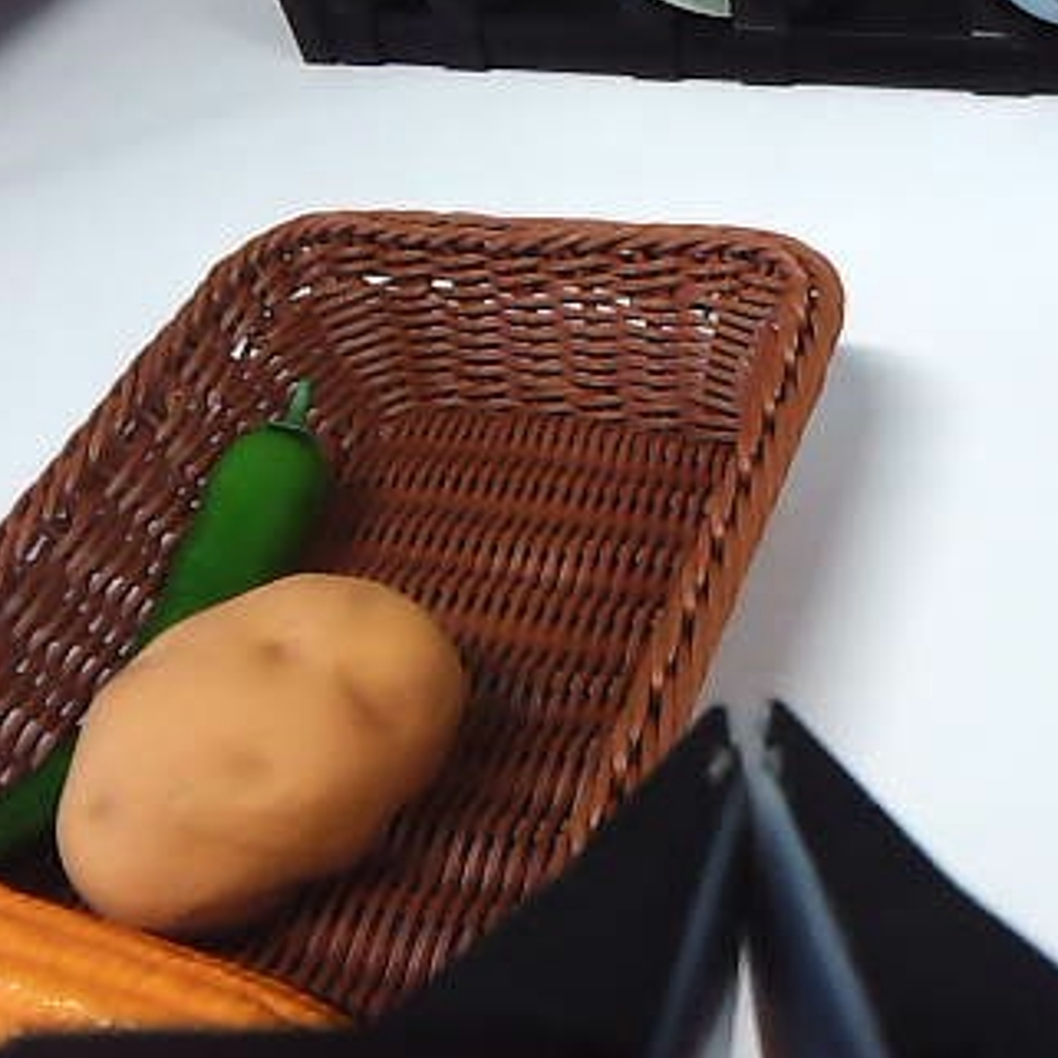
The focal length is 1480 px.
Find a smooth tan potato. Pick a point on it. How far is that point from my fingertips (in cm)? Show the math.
Where the fingertips would meet: at (759, 814), depth ≈ 12.3 cm
Smooth tan potato: at (265, 739), depth ≈ 30.8 cm
Forward = object depth − fingertip depth = 30.8 − 12.3 = 18.5 cm
Right of the fingertips ≈ -10.1 cm
Down from the fingertips ≈ 2.9 cm
Total distance = √(forward² + right² + down²) = √(18.5² + (-10.1)² + 2.9²) = 21.3 cm
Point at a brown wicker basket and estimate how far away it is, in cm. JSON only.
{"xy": [565, 403], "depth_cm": 45.1}
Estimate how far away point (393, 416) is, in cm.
46.8
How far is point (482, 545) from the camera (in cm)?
42.3
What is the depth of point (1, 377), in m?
0.545
